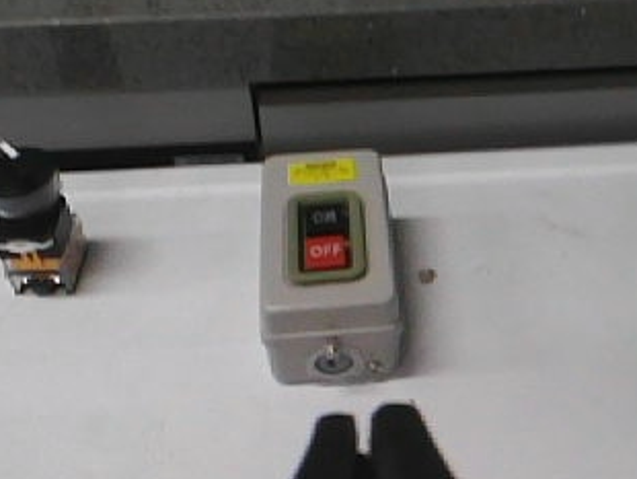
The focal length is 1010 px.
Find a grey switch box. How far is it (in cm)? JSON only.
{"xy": [333, 325], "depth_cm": 41.1}
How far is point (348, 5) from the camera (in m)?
0.486
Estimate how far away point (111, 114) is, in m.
0.536
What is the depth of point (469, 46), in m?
0.494
